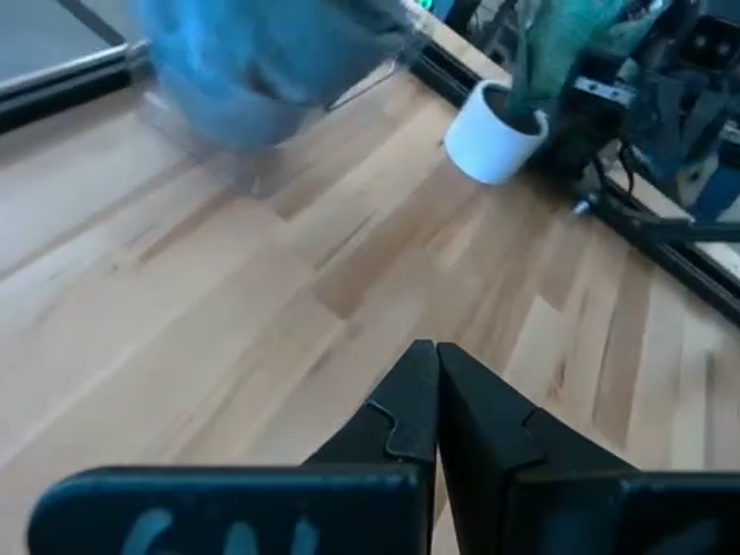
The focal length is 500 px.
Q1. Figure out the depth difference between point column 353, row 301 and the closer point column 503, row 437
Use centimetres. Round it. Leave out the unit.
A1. 36

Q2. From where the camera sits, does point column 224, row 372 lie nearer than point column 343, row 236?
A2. Yes.

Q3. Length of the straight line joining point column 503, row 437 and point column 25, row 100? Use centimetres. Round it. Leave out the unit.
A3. 45

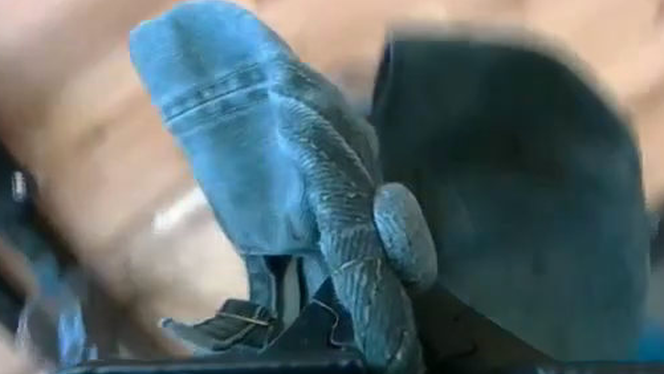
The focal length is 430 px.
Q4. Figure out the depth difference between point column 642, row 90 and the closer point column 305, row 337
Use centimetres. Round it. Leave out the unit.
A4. 30

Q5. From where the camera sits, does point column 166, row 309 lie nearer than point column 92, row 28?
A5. No.

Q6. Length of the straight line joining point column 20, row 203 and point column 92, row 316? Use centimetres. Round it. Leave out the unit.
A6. 10

